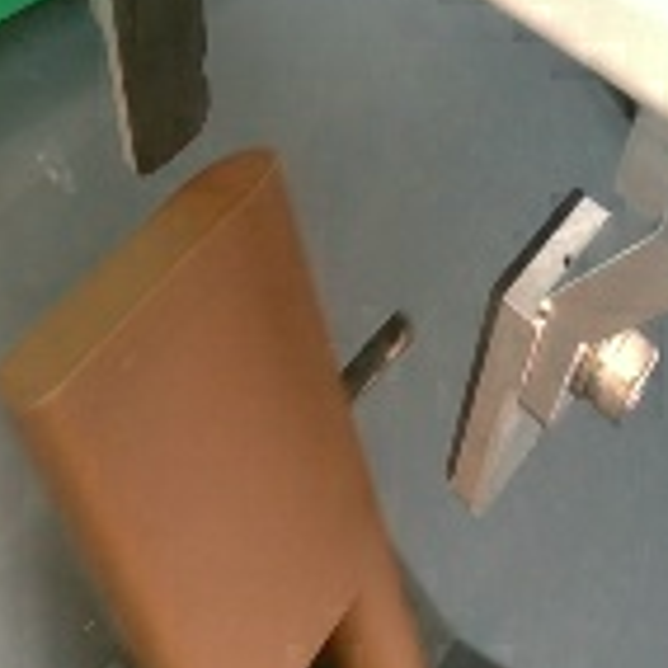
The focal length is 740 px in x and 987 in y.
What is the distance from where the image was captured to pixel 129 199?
25.0cm

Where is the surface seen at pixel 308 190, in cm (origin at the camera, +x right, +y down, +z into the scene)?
(-1.0, -4.0, 27.9)

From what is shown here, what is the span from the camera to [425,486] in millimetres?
264

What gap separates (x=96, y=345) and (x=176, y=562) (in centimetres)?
3.4

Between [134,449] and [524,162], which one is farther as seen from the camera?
[524,162]

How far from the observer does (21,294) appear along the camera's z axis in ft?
0.74

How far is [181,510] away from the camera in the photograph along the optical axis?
0.13m

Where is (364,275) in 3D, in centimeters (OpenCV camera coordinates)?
(1.1, -1.6, 27.9)

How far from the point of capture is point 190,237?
129 mm

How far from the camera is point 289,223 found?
14.1cm

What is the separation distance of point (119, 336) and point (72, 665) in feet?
0.39

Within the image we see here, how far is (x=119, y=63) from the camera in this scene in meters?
0.15

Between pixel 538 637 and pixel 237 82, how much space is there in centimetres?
18.9

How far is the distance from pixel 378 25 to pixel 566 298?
218 millimetres

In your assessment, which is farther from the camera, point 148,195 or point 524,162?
point 524,162

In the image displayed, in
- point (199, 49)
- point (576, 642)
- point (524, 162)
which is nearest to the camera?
point (199, 49)

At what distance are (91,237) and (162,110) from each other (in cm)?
9.6

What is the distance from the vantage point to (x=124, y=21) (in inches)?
5.58

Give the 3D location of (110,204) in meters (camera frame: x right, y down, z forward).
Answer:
(-0.076, -0.033, 0.246)

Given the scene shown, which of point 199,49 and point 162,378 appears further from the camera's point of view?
point 199,49

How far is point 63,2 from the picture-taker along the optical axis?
0.855ft

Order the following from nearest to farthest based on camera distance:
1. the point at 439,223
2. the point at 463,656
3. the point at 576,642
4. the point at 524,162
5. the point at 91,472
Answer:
the point at 91,472 → the point at 463,656 → the point at 576,642 → the point at 439,223 → the point at 524,162

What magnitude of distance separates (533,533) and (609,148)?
0.15 meters
